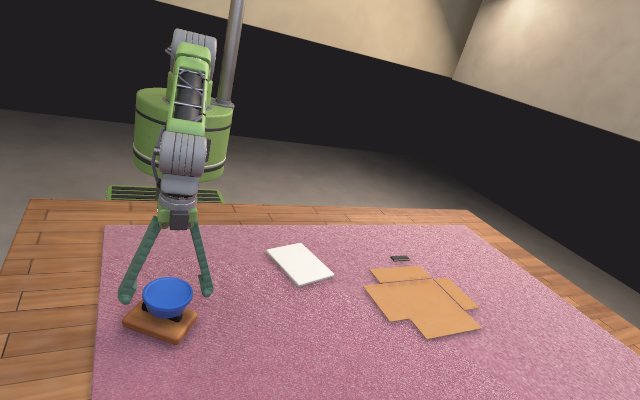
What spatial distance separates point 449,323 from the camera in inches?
42.45

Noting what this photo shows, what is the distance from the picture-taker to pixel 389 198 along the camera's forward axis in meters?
3.974

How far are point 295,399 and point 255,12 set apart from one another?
242.2 cm

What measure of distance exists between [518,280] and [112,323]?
1357 mm

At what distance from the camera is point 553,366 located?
103.7 centimetres

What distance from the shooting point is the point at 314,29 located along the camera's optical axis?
2.704 metres

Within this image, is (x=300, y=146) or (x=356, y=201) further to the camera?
(x=300, y=146)

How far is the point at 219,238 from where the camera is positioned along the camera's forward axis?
1.179m

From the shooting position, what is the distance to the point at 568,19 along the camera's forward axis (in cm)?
227.0

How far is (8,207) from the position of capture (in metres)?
2.239

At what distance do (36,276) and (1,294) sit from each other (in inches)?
2.97

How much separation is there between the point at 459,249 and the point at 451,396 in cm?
78.7

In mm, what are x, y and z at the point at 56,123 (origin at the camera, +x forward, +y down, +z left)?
(3513, -713, 2456)

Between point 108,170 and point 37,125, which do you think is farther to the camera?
point 37,125

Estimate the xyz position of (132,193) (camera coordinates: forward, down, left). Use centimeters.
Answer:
(172.9, -3.0, 86.0)

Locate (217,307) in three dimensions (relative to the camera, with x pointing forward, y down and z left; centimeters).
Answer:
(91.4, 26.1, 24.9)

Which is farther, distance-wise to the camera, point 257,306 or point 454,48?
point 454,48

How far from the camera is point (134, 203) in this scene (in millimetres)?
1247

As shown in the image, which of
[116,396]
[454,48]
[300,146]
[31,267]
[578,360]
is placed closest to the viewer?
[116,396]

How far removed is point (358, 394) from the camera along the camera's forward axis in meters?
0.794

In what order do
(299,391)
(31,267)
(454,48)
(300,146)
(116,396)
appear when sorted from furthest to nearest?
(300,146), (454,48), (31,267), (299,391), (116,396)

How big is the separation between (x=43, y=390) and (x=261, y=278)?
524 millimetres

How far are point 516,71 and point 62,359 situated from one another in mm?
2846
